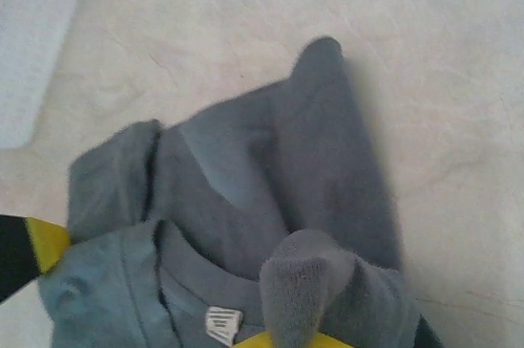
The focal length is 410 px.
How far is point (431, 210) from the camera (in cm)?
18.4
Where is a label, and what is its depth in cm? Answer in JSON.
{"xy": [224, 323], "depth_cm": 20.8}
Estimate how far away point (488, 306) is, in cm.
16.4
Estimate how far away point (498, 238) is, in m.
0.167
